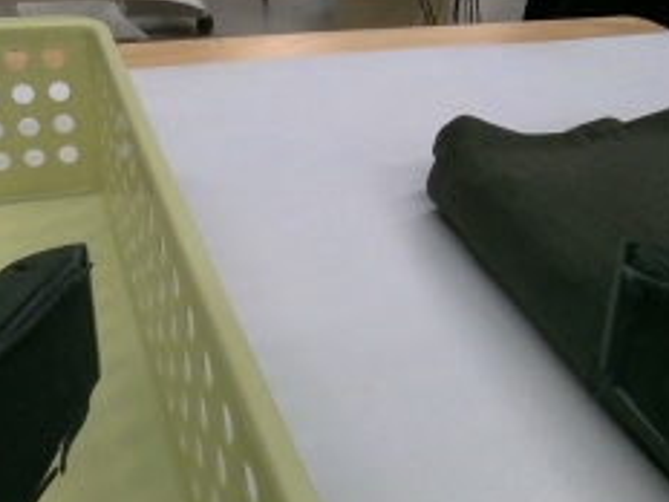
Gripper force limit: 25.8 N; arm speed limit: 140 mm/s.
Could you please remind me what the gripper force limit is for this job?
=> 25.8 N
Is pixel 145,145 nearer to the camera than pixel 82,145, or the other way round?
=> pixel 145,145
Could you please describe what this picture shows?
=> A light green plastic basket with holes in its sides sits on a white tabletop beside a dark folded cloth, with dark gripper fingers visible at the left and right edges.
Along the viewing direction, how far away is pixel 338,59?
=> approx. 18.4 in
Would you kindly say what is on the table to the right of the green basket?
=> A dark folded cloth
whats closer to the camera pixel 61,18 or the basket at 162,266
=> the basket at 162,266
Report the depth value at pixel 615,197.
=> approx. 11.7 in
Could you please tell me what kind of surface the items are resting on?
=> They are on a white-topped table with a light wood-coloured edge.
